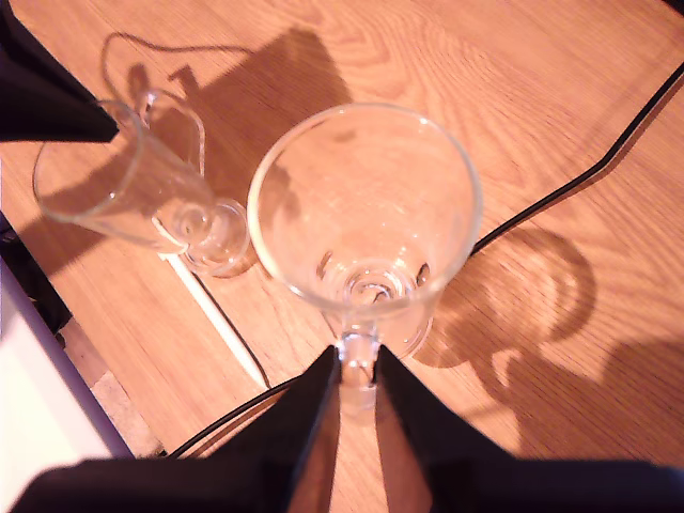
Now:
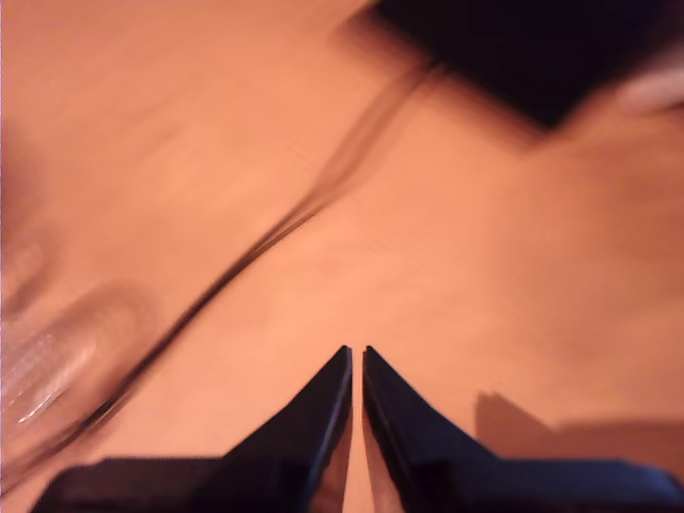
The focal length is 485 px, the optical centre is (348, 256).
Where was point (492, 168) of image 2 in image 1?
out of view
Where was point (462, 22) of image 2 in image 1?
out of view
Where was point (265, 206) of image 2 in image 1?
[541, 168]
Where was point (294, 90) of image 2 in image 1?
[591, 27]
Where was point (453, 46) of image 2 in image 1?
out of view
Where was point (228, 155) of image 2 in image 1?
[504, 100]
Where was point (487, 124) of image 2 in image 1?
out of view
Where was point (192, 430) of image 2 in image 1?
[449, 381]
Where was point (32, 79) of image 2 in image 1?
out of view
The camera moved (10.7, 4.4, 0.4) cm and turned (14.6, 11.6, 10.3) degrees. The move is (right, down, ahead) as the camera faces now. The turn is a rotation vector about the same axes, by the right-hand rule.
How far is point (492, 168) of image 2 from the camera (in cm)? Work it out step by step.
Same point in image 1: out of view, so can't triangulate
Depth by eye ≈ 32.5 cm
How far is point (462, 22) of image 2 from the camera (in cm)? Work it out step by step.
Same point in image 1: out of view, so can't triangulate
Depth by eye ≈ 37.6 cm
